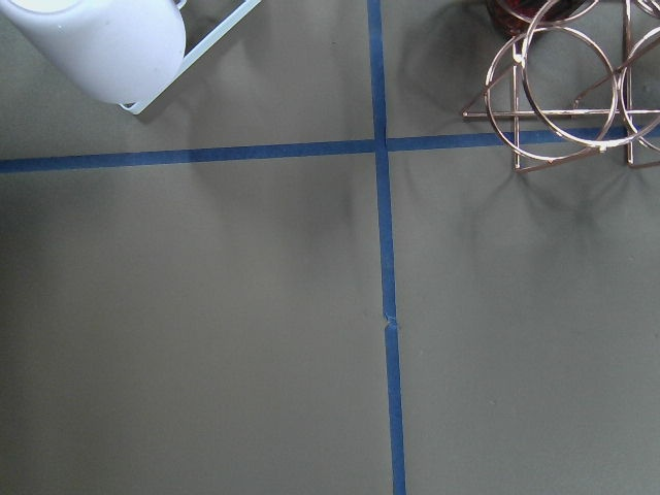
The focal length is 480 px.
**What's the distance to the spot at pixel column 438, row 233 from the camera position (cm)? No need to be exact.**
37 cm

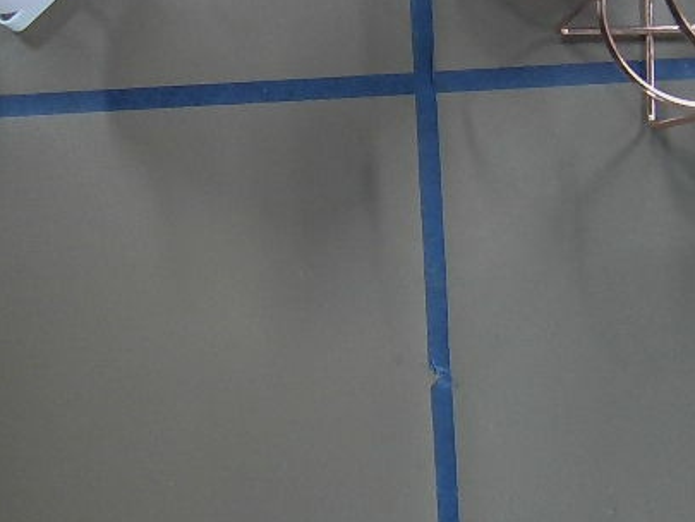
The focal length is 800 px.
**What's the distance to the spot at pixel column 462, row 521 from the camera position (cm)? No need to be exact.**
38 cm

